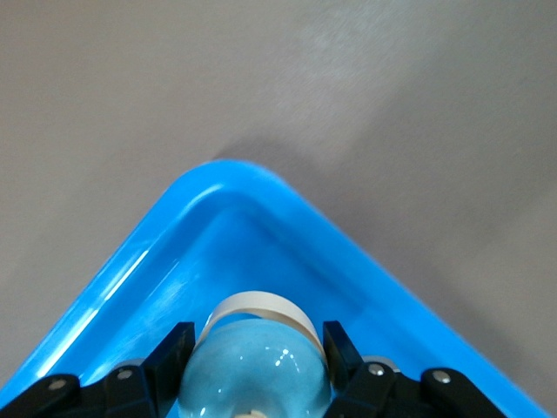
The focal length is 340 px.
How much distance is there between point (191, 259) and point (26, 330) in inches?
4.28

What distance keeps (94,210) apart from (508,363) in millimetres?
256

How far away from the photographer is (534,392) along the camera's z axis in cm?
20.0

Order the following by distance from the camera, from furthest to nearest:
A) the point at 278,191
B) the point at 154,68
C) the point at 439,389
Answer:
1. the point at 154,68
2. the point at 278,191
3. the point at 439,389

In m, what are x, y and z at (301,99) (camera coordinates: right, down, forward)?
(0.011, -0.059, 0.180)

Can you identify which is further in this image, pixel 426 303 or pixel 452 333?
pixel 426 303

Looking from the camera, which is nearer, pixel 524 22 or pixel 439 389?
pixel 439 389

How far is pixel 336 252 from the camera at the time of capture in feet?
0.52

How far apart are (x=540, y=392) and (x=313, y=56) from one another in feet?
0.77

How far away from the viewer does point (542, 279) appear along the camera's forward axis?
191 mm

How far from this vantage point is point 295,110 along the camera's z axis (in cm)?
18.0

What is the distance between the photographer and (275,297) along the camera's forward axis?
5.93 inches

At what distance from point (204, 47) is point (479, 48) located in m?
0.14

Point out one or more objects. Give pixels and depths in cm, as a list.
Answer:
- blue bell [257,366]: 11.9 cm

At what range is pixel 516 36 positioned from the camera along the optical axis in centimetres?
17.5

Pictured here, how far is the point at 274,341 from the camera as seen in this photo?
12.5cm

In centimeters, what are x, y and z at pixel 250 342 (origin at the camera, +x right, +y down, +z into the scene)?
(-1.1, 4.8, 12.3)

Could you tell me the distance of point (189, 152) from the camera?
0.18m
